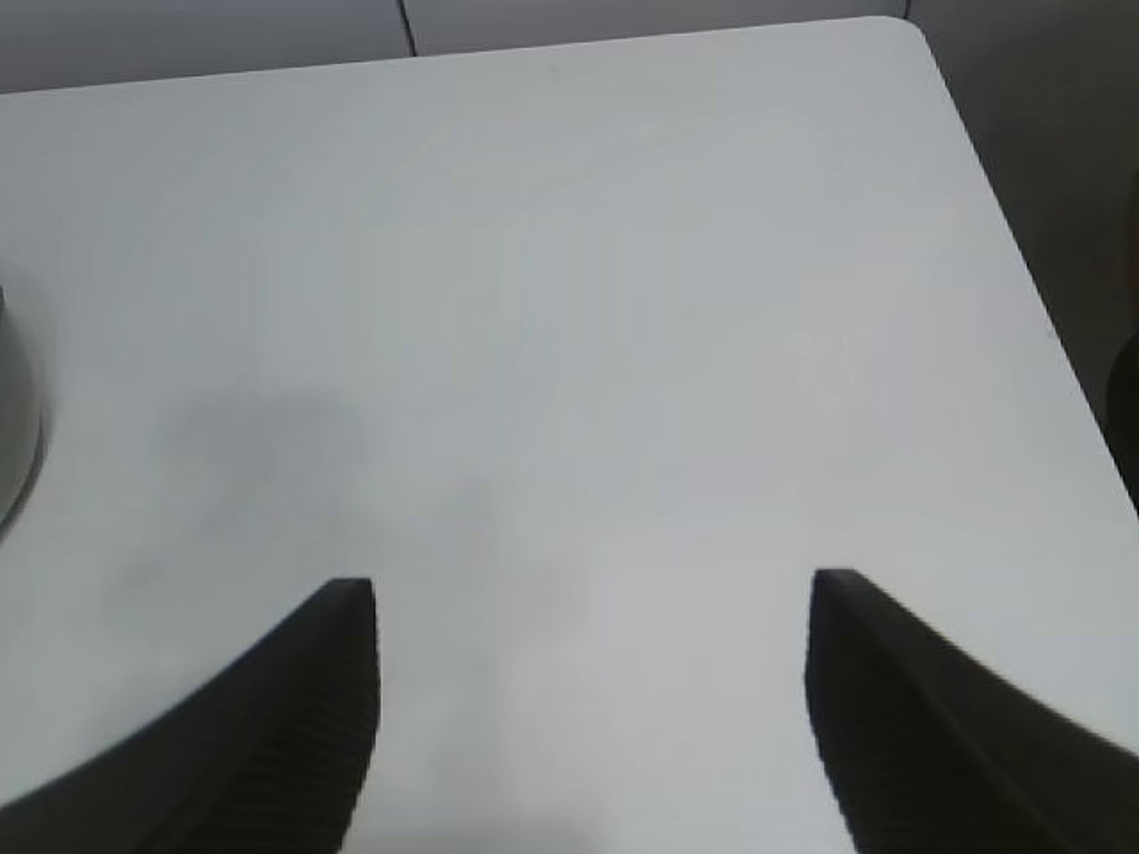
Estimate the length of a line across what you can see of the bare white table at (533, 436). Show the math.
Actual size ≈ 47.0 cm
Edges: (52, 436), (1100, 436)
Apparent size = 1100 − 52 = 1048 px
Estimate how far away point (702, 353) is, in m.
0.441
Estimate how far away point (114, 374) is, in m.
0.452
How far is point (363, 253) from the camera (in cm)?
49.7
